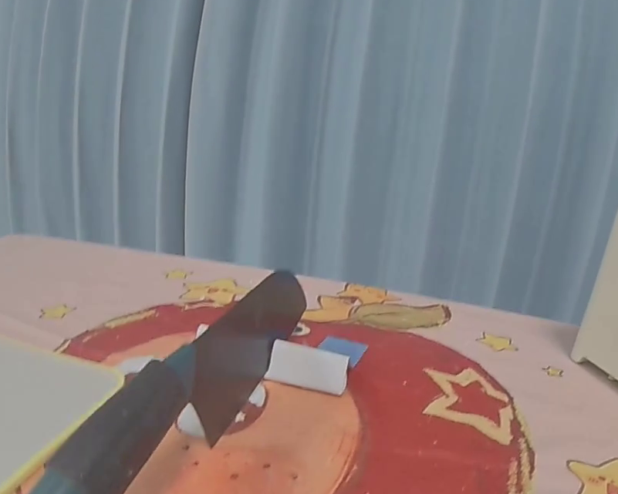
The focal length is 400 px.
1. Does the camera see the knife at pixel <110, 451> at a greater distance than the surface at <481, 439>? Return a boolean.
false
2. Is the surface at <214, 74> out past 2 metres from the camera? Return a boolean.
false
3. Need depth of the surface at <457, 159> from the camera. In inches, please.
34.6 inches
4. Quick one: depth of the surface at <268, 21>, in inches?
38.7 inches
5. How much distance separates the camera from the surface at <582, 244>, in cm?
80.5 centimetres
